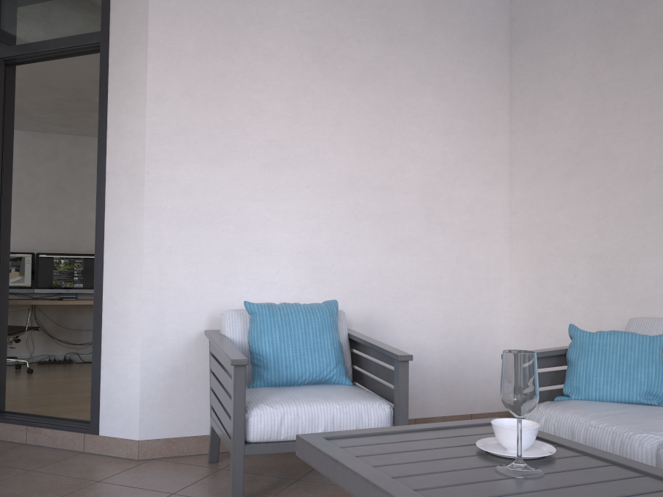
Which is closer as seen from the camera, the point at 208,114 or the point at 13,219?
the point at 208,114

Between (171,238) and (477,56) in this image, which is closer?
(171,238)

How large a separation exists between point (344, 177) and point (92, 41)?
1.55 meters

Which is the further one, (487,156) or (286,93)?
(487,156)

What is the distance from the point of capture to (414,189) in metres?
3.94

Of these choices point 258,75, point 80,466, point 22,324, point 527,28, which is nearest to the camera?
point 80,466

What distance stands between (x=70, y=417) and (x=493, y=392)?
297 cm

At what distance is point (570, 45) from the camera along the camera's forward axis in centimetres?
378

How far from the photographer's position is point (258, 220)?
3536 mm

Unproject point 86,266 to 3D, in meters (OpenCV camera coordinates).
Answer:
(-2.87, 0.21, 7.56)

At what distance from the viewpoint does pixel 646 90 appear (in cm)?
329

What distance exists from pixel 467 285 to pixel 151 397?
1.99 meters

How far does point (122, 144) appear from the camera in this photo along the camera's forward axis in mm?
3359

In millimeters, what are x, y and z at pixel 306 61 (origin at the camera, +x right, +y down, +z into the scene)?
(-142, -1058, 3685)

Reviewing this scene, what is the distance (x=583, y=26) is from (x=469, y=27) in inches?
28.3

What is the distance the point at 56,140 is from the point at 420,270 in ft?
17.9

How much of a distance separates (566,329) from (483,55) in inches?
70.4

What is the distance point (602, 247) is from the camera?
3.51 m

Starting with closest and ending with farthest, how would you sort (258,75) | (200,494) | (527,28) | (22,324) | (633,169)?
(200,494)
(633,169)
(258,75)
(527,28)
(22,324)

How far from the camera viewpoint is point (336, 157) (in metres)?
3.74

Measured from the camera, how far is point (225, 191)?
3.47 metres

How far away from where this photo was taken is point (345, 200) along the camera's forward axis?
375 cm

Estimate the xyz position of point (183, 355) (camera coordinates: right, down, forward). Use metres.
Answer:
(-0.76, 0.55, 3.34)
